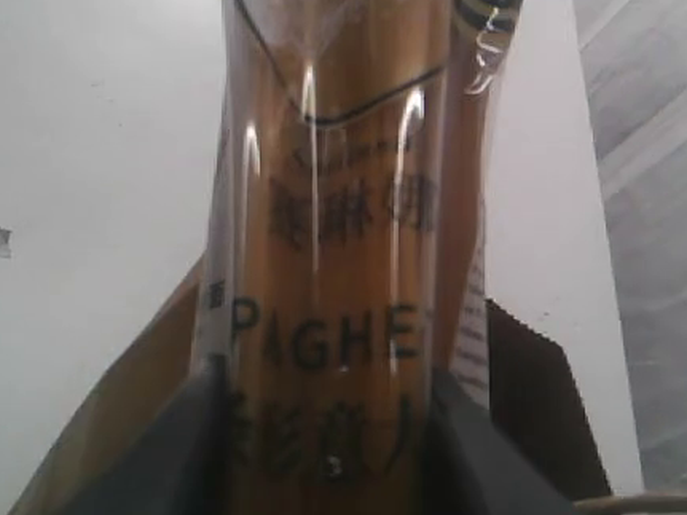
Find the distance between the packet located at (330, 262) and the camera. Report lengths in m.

Looks like 0.097 m.

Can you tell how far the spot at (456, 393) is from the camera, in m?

Its depth is about 0.107 m.

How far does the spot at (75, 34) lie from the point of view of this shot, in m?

0.550 m or so.

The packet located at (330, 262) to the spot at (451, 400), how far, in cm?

approx 2.5 cm

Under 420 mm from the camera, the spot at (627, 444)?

no

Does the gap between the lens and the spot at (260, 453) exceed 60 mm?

yes

